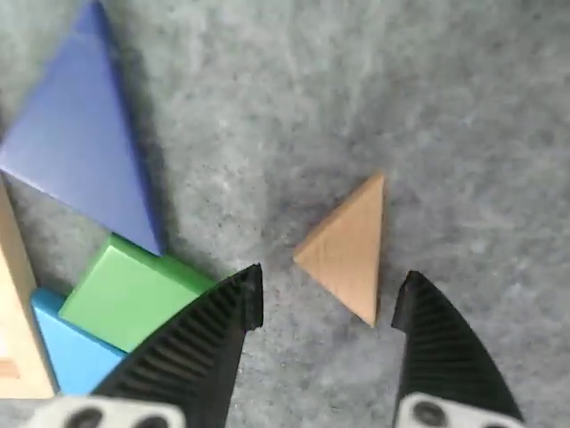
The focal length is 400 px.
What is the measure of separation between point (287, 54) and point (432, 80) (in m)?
0.037

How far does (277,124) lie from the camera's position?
0.352 feet

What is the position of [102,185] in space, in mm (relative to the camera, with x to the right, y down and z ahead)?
(-50, -8, 106)

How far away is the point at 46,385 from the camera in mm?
133

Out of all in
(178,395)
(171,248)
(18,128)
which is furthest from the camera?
(171,248)

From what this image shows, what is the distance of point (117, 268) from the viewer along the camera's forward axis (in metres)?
0.115

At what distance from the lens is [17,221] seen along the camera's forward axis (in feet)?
0.394

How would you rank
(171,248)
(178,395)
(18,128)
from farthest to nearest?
(171,248) → (18,128) → (178,395)

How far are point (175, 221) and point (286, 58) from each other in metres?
0.056

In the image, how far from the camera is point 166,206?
118 mm

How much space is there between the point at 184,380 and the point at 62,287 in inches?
2.76

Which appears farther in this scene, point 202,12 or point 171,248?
point 171,248

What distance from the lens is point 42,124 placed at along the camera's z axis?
0.326ft

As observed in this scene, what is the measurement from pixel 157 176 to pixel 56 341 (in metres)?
0.064

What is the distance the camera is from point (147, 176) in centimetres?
11.1

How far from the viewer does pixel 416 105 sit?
0.104 metres

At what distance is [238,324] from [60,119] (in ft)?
0.223

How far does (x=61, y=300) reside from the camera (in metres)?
0.127

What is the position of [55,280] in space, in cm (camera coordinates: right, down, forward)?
(-7.6, 2.1, 12.8)

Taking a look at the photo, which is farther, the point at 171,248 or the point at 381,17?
the point at 171,248

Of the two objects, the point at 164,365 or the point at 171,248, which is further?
the point at 171,248

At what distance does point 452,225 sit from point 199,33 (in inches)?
3.39

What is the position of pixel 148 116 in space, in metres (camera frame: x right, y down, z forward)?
(-0.039, -0.026, 0.107)
